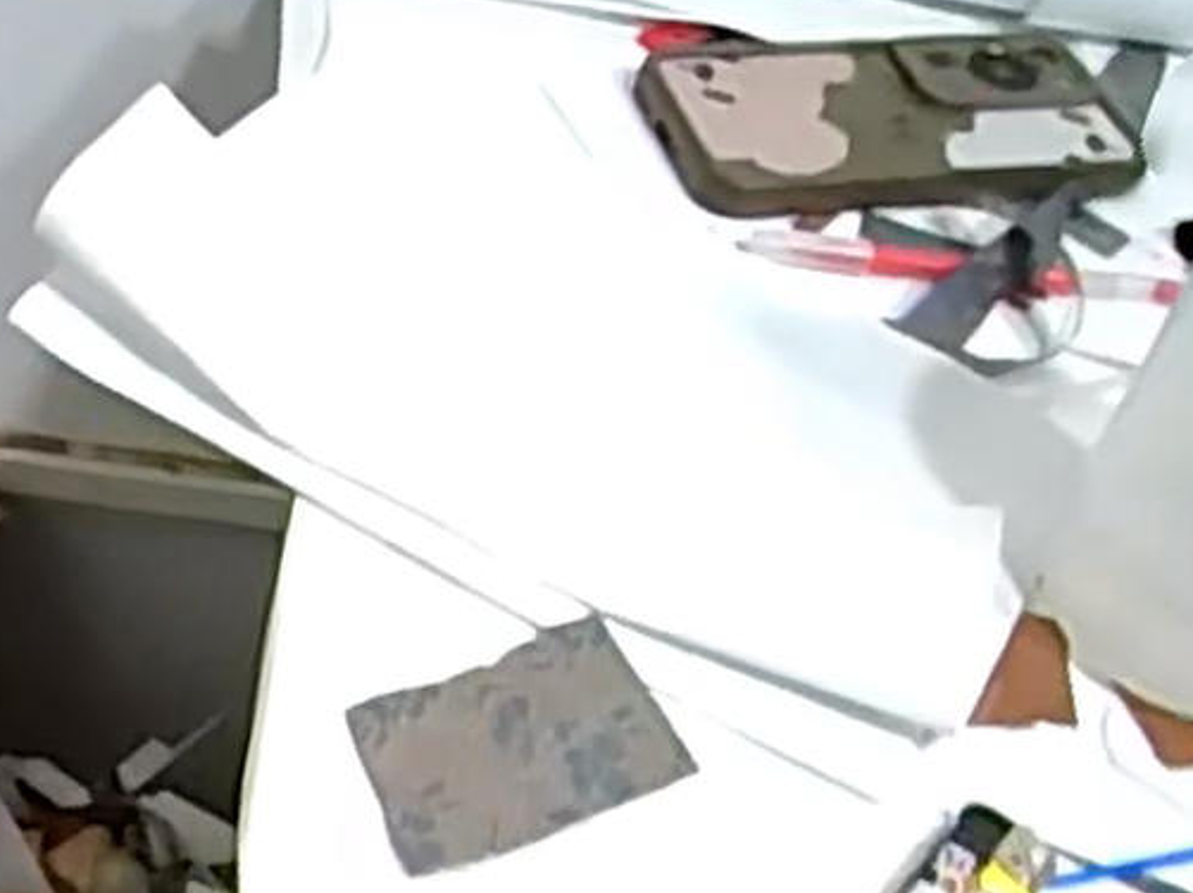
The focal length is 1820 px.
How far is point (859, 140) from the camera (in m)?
0.59
